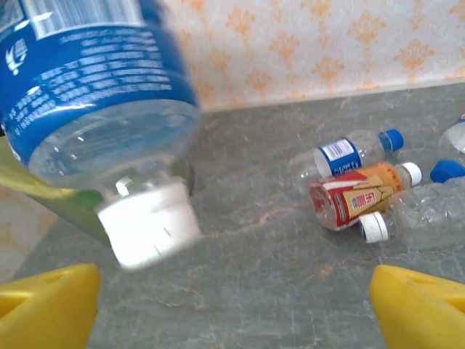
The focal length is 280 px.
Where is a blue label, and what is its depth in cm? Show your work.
Pixel: (341, 154)
Edges: (327, 161), (357, 150)
Span in the image = sqrt((357 - 327)^2 + (161 - 150)^2) = 32 px
True span: about 4.0 cm
Depth = focal length * true span / span in the image = 280 * 4.0 / 32 = 35.0 cm
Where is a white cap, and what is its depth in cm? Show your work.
Pixel: (150, 225)
Edges: (111, 242), (191, 208)
Span in the image = sqrt((191 - 111)^2 + (242 - 208)^2) = 87 px
True span: about 2.8 cm
Depth = focal length * true span / span in the image = 280 * 2.8 / 87 = 9.0 cm
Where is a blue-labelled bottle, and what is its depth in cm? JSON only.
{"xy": [99, 109], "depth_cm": 7.7}
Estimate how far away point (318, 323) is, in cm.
29.3
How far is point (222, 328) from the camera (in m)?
0.32
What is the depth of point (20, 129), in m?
0.08
